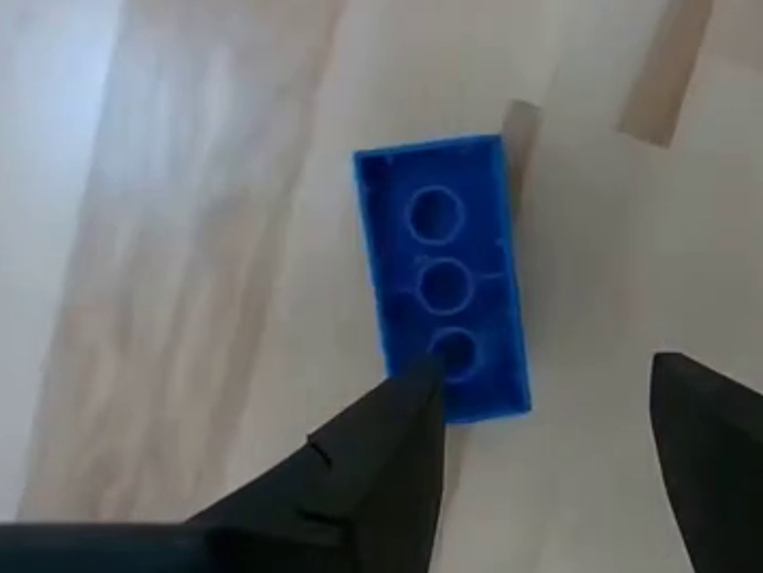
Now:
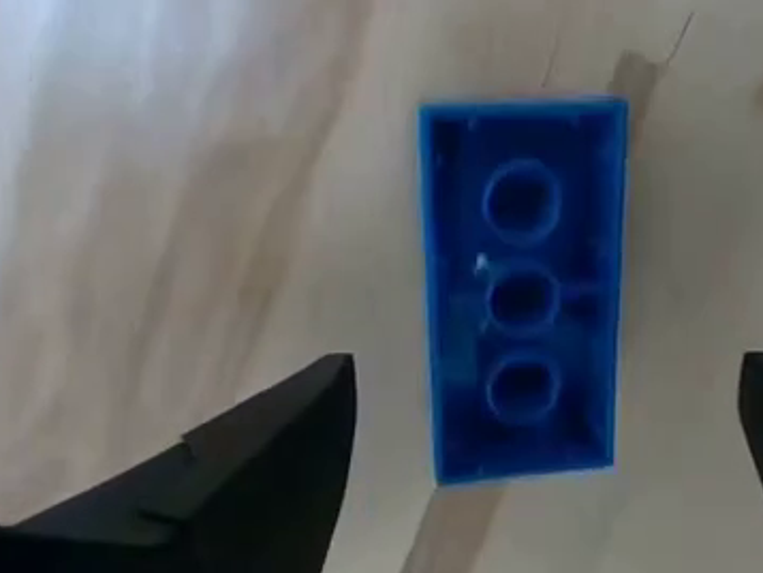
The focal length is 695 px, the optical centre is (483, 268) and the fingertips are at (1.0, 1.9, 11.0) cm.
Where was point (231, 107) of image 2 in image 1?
[225, 171]
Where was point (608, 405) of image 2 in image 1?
[520, 364]
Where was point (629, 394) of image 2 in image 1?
[543, 360]
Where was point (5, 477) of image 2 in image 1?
[72, 468]
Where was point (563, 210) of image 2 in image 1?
[466, 218]
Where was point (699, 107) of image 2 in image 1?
[576, 136]
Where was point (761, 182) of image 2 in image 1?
[633, 188]
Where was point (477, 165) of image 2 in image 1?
[399, 190]
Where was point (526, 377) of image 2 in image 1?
[456, 346]
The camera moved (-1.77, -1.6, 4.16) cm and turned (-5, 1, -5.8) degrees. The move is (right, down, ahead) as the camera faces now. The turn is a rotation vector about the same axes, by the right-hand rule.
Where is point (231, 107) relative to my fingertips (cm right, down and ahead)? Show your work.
In image 1: (225, 171)
Lens distortion: small
Without the rotation = (225, 171) rotated by (5, -1, 5.8) degrees = (221, 80)
Parallax in y = 80 − 107 = -27 px
Pixels from centre = 80 − 268 = -188 px
Depth = (focal length × move down − pixels from centre × move ahead) ÷ parallax = (695 × (-1.6) − (-188) × 4.16) ÷ (-27) = (-1112 − (-782.08)) ÷ (-27) = -329.92 ÷ (-27) = 12.2 cm
Right of the camera = (x − centre x) × depth ÷ focal length = (231 − 483) × 12.2 ÷ 695 = -4.4 cm
Down from the camera = (y − centre y) × depth ÷ focal length = (107 − 268) × 12.2 ÷ 695 = -2.8 cm
Offset = (right, down, depth) − fingertips = (-4.4, -2.8, 12.2) − (1.0, 1.9, 11.0) = (-5.4, -4.7, 1.2) cm
Between the fingers? no
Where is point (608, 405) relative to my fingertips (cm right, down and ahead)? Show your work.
In image 1: (520, 364)
Lens distortion: small
Without the rotation = (520, 364) rotated by (5, -1, 5.8) degrees = (501, 305)
Parallax in x = 501 − 608 = -107 px
Pixels from centre = 501 − 483 = 18 px
Depth = (focal length × move right − pixels from centre × move ahead) ÷ parallax = (695 × (-1.77) − 18 × 4.16) ÷ (-107) = (-1230.15 − 74.88) ÷ (-107) = -1305.03 ÷ (-107) = 12.2 cm
Right of the camera = (x − centre x) × depth ÷ focal length = (608 − 483) × 12.2 ÷ 695 = 2.2 cm
Down from the camera = (y − centre y) × depth ÷ focal length = (405 − 268) × 12.2 ÷ 695 = 2.4 cm
Offset = (right, down, depth) − fingertips = (2.2, 2.4, 12.2) − (1.0, 1.9, 11.0) = (1.2, 0.5, 1.2) cm
Between the fingers? maybe
